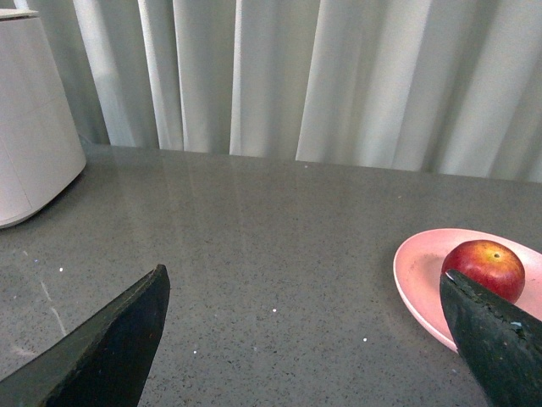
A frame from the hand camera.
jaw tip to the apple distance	13.5 inches
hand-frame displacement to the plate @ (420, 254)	right: 7.8 inches, then down: 8.5 inches, then forward: 11.4 inches
